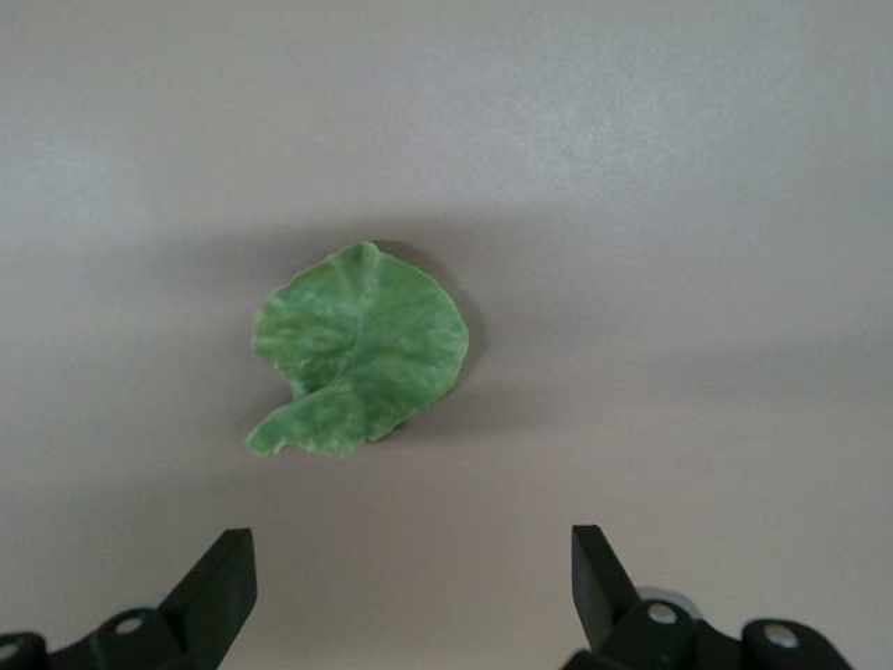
(1) how much do we translate the arm in the plane at right angles to the fingers to target the crinkled green leaf @ 360,352
a: right 0.038 meters; up 0.035 meters
b: left 0.038 meters; down 0.035 meters
c: left 0.038 meters; up 0.035 meters
d: right 0.038 meters; down 0.035 meters
Solution: c
(2) From the camera, how far is the crinkled green leaf @ 360,352?
a: 0.304 meters
b: 0.656 meters
Solution: a
